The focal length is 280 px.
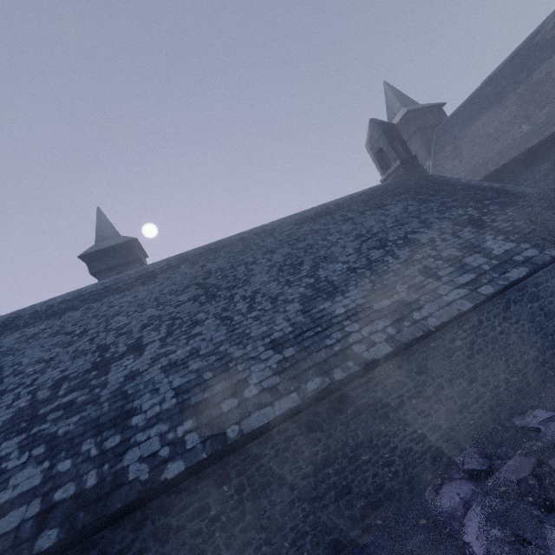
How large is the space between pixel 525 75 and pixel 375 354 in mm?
20122

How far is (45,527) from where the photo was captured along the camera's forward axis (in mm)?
4562

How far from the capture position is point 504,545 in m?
4.06

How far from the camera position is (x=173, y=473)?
4.92 metres

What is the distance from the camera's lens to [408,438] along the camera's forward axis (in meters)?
6.12

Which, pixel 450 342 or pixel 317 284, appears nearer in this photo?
pixel 450 342

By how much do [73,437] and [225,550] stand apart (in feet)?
12.4

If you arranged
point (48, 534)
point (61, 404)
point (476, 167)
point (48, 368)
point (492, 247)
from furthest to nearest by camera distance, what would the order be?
point (476, 167) > point (492, 247) > point (48, 368) > point (61, 404) > point (48, 534)

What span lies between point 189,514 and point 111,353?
15.7 ft

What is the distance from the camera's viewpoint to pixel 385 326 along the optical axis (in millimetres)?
7020

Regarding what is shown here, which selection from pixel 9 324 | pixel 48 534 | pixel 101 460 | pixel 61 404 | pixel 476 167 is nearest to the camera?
pixel 48 534

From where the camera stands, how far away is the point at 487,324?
7.32 meters

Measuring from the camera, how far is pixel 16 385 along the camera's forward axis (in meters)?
7.52

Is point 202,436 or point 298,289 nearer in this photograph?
point 202,436

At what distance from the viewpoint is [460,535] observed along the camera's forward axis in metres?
4.57

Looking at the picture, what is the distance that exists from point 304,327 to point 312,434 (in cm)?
255

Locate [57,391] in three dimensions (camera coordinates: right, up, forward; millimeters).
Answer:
(-5567, -2888, 7027)

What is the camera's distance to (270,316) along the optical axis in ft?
26.2

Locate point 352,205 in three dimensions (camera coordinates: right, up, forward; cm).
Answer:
(381, 368, 1409)

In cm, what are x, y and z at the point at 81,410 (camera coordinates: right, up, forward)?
(-451, -305, 637)

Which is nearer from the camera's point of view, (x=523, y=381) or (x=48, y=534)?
(x=48, y=534)

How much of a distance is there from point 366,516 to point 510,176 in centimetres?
1883

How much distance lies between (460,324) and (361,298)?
251cm
